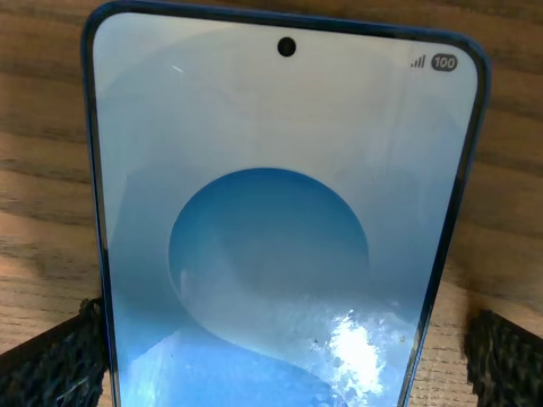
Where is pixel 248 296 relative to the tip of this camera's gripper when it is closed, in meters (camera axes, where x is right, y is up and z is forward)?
(-0.010, 0.012, -0.010)

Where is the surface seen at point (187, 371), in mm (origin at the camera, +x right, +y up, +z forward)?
(-21, -42, 93)

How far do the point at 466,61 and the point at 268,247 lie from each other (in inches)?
2.11

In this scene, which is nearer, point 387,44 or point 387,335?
point 387,44

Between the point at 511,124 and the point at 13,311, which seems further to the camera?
the point at 13,311

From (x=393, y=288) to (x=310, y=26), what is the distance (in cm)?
5.8

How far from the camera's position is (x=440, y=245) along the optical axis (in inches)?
3.10

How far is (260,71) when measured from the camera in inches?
2.73

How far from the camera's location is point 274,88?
0.07m

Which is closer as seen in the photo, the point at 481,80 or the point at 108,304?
the point at 481,80

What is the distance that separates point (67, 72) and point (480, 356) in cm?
11.6

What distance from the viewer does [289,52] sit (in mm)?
68

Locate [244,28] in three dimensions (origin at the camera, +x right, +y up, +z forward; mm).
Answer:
(-5, 32, 67)

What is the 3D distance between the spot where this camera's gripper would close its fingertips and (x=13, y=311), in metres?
0.07

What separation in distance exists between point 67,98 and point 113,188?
2.2 cm

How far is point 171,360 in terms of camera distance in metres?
0.09

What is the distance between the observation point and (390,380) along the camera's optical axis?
91mm

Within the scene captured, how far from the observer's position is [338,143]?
0.07m

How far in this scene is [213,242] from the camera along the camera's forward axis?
0.266ft

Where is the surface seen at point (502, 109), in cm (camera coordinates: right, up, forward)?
(4.9, 2.0, 7.5)

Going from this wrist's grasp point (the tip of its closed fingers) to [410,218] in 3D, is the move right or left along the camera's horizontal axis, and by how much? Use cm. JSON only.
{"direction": "right", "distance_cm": 2.5}

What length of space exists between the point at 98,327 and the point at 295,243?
2.17 inches

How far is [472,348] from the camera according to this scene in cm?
9.3
